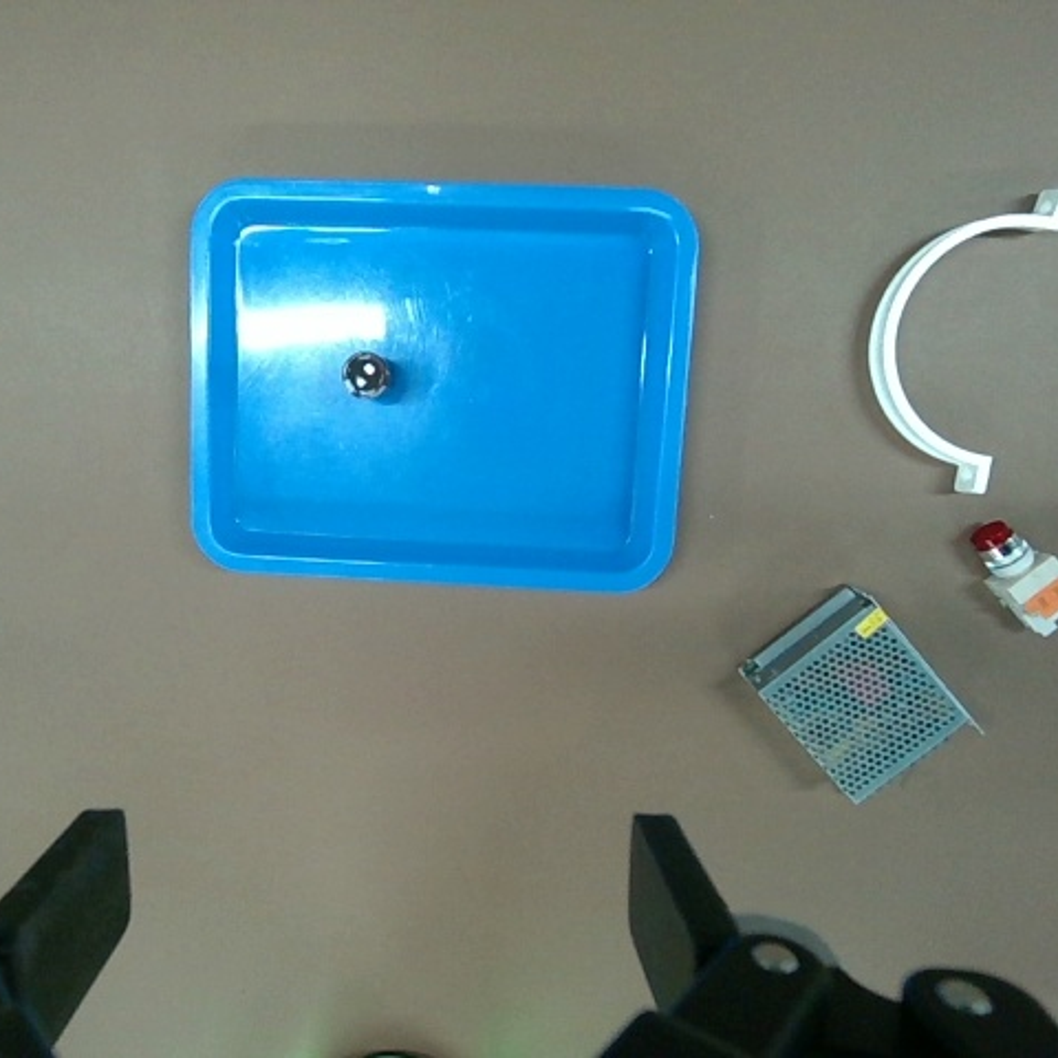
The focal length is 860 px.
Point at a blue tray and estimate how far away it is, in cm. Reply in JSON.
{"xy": [525, 314], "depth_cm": 58.6}
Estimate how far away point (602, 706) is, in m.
0.631
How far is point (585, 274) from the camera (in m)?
0.579
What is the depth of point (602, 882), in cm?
65.4
